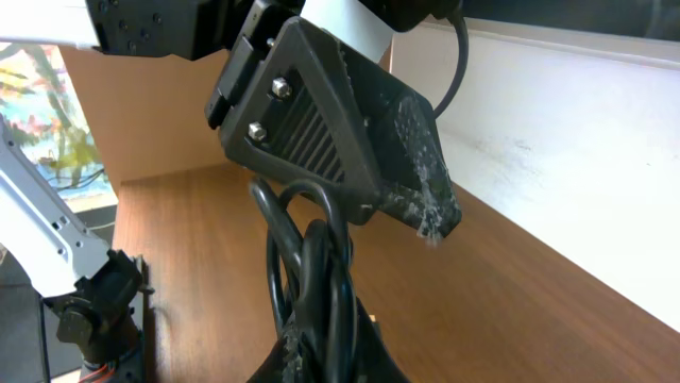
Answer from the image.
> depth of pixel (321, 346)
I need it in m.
Depth: 0.067 metres.
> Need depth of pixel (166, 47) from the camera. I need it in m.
0.208 metres, roughly.
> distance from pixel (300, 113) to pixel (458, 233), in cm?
About 67.2 centimetres, straight-line.
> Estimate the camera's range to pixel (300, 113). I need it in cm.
Roughly 13.4 centimetres from the viewpoint.
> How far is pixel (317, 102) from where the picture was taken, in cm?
I'd estimate 12.4 centimetres.
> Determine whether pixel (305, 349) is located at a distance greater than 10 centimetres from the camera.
no
